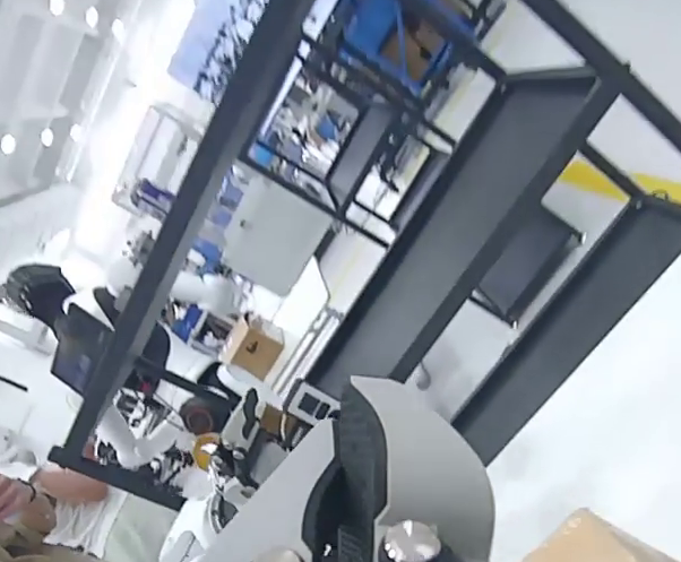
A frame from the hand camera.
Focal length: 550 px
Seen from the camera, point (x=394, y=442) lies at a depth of 0.09 m.
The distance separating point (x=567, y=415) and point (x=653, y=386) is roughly 0.10 m.
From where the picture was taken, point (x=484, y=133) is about 0.92 m away.
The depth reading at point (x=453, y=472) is 0.09 m.
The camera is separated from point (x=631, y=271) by 0.89 m.
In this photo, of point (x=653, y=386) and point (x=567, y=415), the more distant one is point (x=567, y=415).
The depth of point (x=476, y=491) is 0.09 m.
